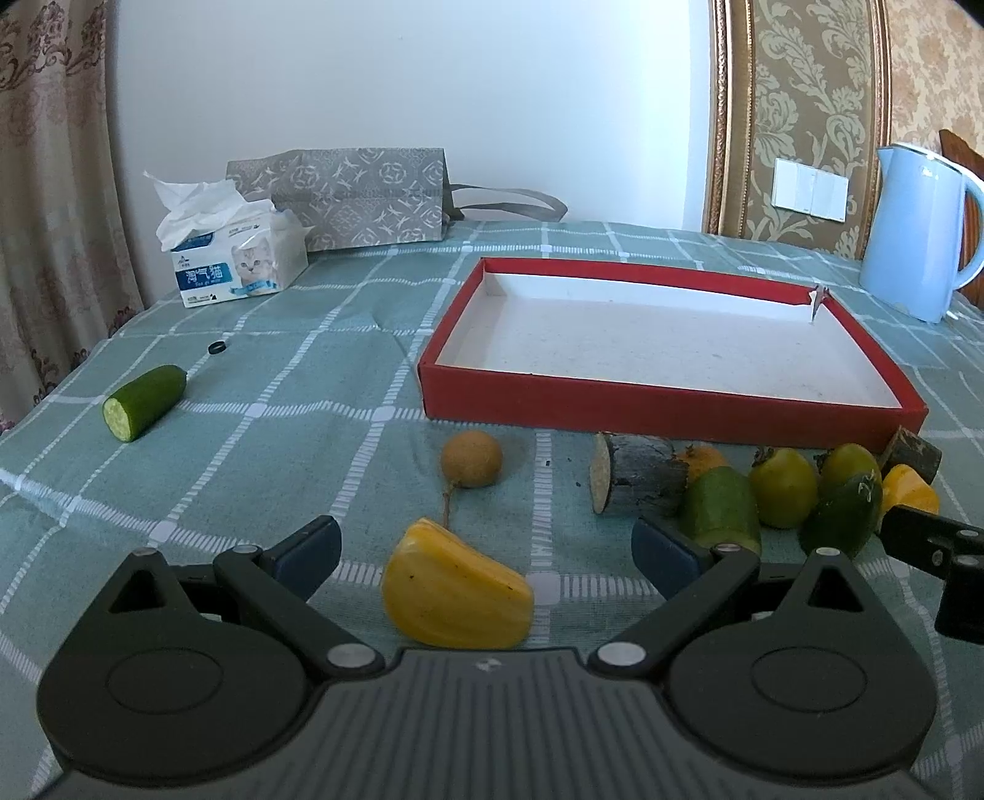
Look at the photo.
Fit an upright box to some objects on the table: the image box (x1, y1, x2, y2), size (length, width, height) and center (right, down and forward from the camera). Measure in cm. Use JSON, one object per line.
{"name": "wood log piece", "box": [589, 433, 688, 516], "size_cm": [3.8, 2.3, 3.2], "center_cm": [6.0, 3.6, 18.4]}

